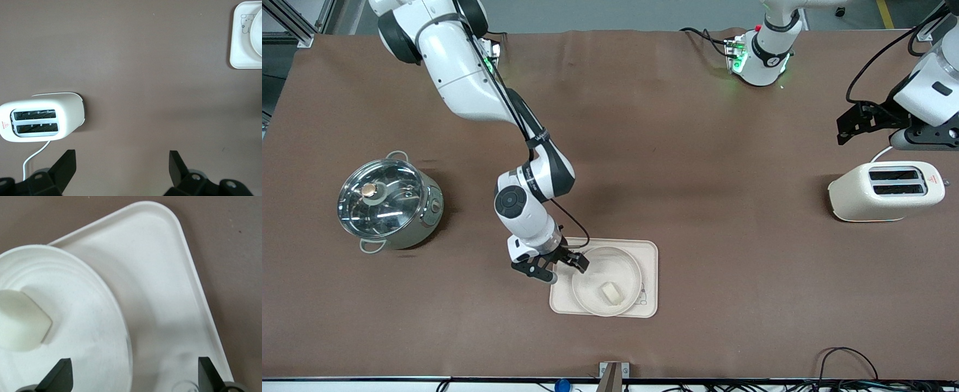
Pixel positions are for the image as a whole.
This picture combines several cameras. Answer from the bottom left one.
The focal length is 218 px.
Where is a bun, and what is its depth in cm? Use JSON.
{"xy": [17, 320], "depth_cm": 19.3}
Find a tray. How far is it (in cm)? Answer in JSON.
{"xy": [159, 287], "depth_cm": 18.5}
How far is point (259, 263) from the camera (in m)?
0.165
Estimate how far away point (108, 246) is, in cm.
20.0
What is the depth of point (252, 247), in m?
0.167
